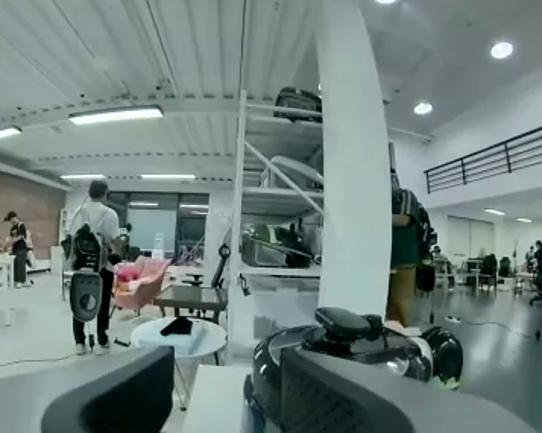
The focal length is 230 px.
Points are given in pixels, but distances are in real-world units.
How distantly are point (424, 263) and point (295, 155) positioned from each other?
1481 millimetres

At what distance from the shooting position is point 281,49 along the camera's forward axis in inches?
76.43

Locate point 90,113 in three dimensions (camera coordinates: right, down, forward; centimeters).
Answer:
(-204.9, -129.0, 209.7)

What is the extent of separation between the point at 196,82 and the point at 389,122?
5.895 meters

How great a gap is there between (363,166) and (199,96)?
2413mm

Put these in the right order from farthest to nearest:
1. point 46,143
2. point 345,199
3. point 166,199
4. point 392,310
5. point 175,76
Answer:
point 166,199
point 46,143
point 175,76
point 392,310
point 345,199

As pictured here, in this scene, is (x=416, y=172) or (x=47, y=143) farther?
(x=416, y=172)

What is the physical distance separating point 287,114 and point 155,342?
4.561 ft

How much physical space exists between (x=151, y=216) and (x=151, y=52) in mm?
4559

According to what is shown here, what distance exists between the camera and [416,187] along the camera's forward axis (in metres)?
6.775

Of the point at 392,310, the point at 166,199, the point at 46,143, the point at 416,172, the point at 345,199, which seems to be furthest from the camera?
the point at 416,172

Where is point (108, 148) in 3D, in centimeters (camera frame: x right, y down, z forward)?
(-329.8, -152.0, 398.3)

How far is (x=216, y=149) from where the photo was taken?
14.338ft

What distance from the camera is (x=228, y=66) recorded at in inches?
84.59

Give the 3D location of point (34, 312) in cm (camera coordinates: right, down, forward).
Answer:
(-338.8, 132.8, 206.4)

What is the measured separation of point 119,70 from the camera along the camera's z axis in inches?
77.44

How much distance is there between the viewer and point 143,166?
184.58 inches

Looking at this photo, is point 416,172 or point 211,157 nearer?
point 211,157

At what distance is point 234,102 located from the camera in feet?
8.925

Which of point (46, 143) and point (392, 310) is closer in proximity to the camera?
point (392, 310)

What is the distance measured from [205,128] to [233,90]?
3.705ft

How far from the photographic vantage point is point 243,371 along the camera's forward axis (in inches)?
23.89

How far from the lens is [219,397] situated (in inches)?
18.23
